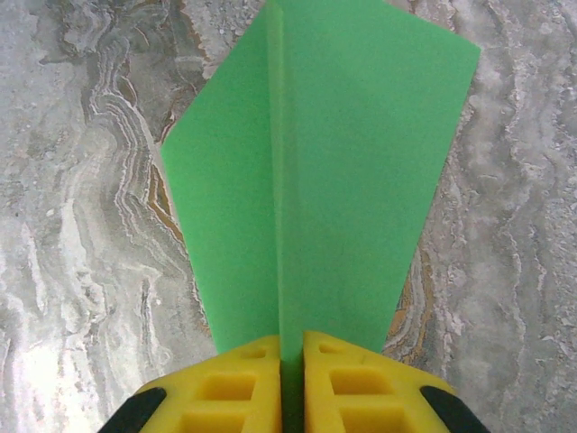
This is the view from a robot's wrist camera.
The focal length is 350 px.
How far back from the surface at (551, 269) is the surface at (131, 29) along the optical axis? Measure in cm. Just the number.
4.1
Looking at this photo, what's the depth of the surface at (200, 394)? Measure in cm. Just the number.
6.4
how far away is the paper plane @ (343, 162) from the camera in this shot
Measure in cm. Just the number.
12.7
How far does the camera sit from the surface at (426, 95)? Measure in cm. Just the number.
14.1
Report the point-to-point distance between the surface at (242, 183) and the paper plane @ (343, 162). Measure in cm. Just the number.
3.7
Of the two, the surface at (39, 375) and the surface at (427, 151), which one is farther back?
surface at (427, 151)
